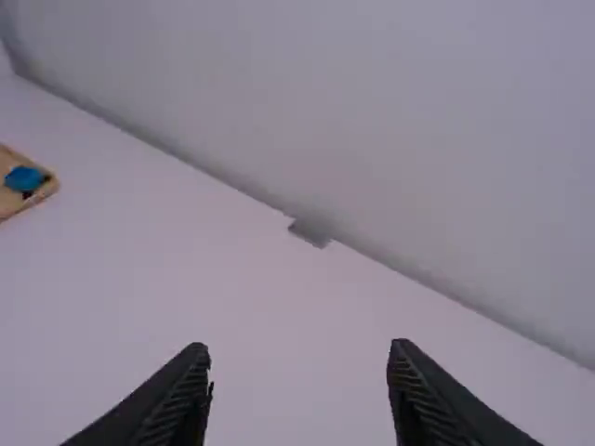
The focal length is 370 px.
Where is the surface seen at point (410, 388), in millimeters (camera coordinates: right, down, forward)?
(27, 39, 87)

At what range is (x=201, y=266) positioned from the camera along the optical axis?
0.496 meters

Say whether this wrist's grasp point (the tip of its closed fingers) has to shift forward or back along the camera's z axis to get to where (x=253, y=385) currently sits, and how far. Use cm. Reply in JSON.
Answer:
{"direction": "forward", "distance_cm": 29.8}

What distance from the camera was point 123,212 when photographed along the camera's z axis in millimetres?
547

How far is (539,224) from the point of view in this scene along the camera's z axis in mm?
431

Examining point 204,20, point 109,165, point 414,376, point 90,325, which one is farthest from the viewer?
point 109,165

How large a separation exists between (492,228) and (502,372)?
180 mm

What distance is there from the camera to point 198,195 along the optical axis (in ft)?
1.965

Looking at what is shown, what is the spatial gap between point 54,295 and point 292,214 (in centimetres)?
35.8

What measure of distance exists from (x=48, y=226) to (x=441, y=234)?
548 millimetres

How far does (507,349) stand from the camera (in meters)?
0.473

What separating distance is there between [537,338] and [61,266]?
64.7 cm

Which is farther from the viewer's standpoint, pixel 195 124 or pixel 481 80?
pixel 195 124

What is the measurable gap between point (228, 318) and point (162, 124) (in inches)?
16.09

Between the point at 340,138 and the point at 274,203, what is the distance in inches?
7.30

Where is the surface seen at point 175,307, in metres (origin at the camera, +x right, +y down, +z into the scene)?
(-0.151, 0.098, 0.446)

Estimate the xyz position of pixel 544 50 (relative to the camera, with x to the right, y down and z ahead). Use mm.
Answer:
(233, -168, 342)

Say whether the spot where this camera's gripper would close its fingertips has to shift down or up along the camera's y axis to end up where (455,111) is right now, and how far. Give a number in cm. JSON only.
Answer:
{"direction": "up", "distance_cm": 16.7}

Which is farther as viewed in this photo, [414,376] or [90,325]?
[90,325]

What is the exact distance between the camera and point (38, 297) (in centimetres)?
42.7

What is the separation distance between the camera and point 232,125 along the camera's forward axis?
0.586 meters

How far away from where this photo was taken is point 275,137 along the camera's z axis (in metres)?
0.556

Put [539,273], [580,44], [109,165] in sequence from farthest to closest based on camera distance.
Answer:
[109,165] > [539,273] > [580,44]

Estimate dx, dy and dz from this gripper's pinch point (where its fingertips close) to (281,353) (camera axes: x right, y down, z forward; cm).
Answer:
(-2.1, 11.2, 32.9)

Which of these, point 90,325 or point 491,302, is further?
point 491,302

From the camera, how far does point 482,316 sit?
50.8cm

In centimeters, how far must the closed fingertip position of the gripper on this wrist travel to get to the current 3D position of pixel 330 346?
36.4
